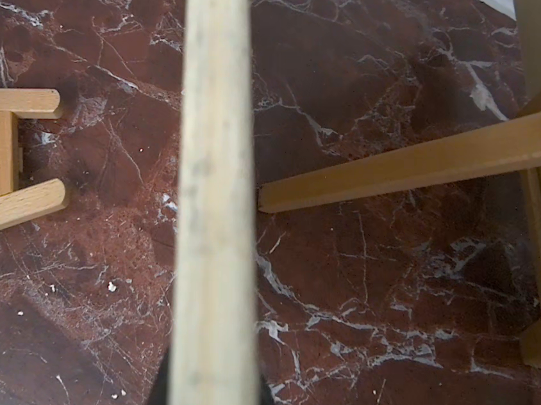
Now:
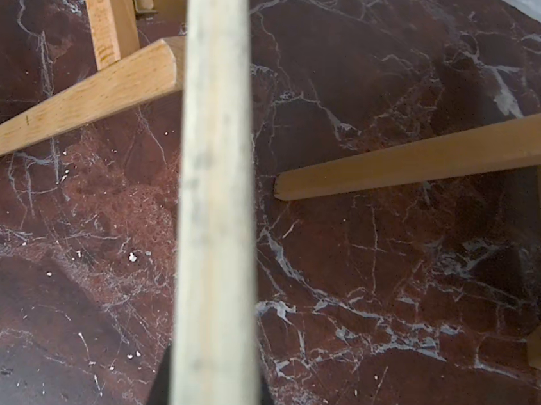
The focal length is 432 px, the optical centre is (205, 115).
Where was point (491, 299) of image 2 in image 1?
[482, 298]
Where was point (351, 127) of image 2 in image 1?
[332, 132]
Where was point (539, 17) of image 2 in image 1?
[508, 11]
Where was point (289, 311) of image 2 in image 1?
[281, 330]
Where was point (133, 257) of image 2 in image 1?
[112, 287]
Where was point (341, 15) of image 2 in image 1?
[315, 17]
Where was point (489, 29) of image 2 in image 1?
[460, 24]
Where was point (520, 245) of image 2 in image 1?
[506, 241]
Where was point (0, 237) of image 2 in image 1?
out of view
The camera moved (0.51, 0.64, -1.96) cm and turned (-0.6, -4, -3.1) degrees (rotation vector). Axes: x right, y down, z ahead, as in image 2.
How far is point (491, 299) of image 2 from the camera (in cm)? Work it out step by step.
Match in image 1: (482, 298)
Lens distortion: small, but non-square pixels can throw off triangulation
Depth ≈ 34.5 cm
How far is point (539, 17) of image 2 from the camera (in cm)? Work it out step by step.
Match in image 1: (508, 11)
Lens distortion: small, but non-square pixels can throw off triangulation
Depth ≈ 45.0 cm
